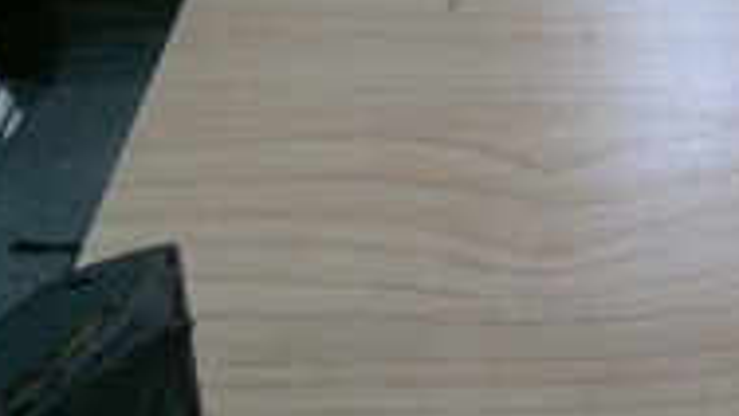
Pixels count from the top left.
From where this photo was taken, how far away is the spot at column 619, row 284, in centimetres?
15.2 cm
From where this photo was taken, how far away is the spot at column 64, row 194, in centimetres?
120.9 cm
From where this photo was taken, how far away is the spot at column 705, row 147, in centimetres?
17.9 cm
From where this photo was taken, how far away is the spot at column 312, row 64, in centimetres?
21.3 cm
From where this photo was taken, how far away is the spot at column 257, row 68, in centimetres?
21.3 cm
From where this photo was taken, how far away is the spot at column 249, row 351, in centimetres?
15.0 cm
